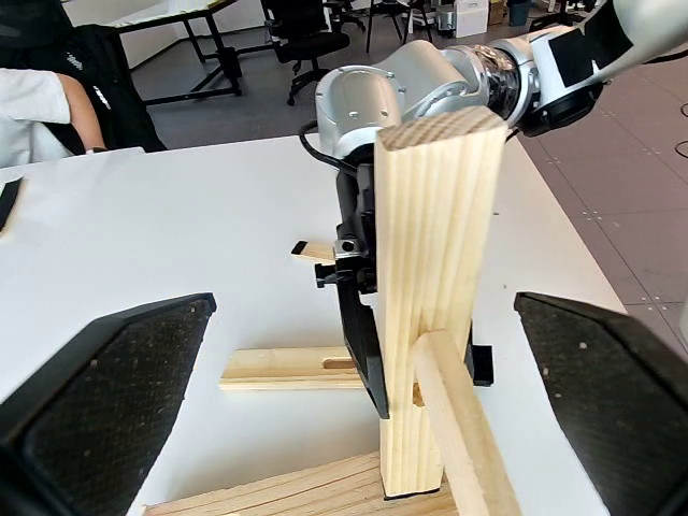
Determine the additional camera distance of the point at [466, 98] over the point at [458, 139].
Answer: 15.8cm
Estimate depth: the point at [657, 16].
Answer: 23.6cm
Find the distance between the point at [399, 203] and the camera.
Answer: 10.9cm
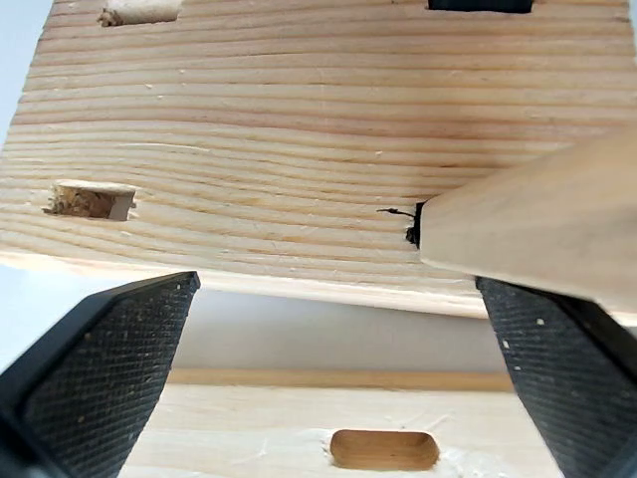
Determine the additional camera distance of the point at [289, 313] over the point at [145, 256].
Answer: 2.2cm
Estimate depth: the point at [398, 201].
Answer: 10.0cm
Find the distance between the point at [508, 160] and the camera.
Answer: 9.8cm
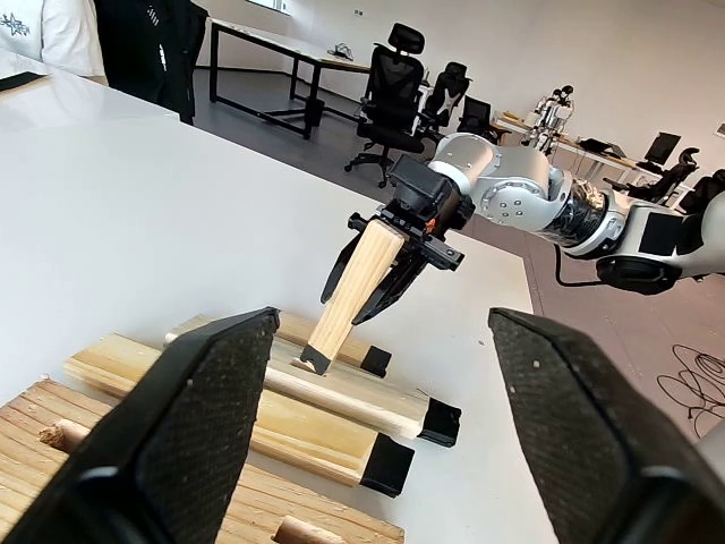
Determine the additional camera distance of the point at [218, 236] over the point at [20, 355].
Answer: 17.7cm
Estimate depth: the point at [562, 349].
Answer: 6.6cm
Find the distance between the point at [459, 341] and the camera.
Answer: 39.7cm
